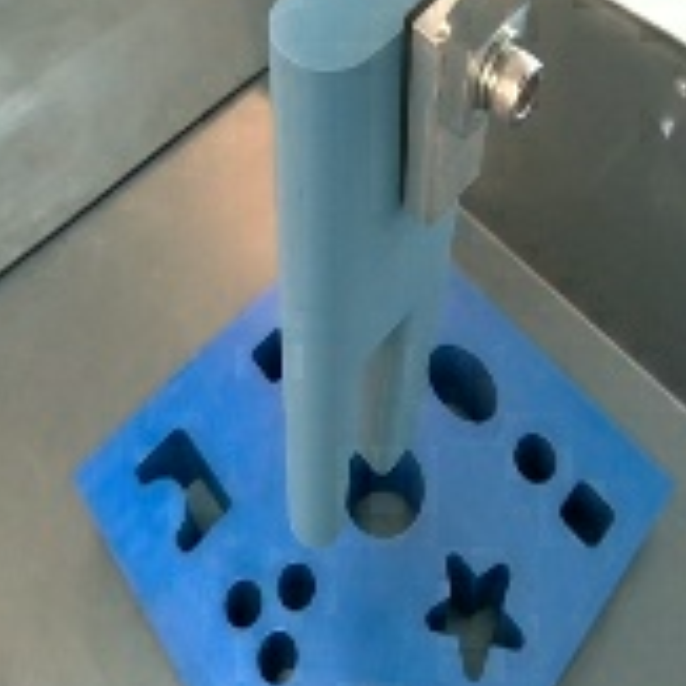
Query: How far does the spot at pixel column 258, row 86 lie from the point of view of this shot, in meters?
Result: 0.569 m.
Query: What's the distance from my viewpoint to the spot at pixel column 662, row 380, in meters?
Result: 0.424 m.
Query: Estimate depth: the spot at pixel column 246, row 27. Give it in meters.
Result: 0.584 m.
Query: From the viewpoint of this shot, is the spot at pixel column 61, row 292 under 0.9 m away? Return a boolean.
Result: True
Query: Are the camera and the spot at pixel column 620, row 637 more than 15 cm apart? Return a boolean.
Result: True
